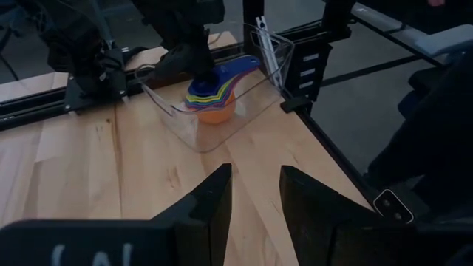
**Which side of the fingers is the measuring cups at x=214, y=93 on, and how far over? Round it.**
0.05 meters left

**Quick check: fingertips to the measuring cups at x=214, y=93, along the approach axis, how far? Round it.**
0.31 meters

